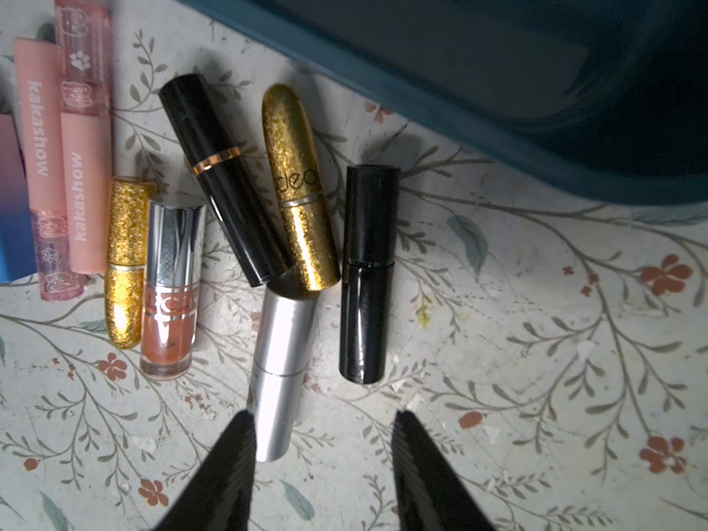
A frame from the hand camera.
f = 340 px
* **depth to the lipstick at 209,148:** 0.13 meters.
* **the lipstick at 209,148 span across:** 0.02 meters.
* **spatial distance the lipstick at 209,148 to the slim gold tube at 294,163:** 0.03 meters.
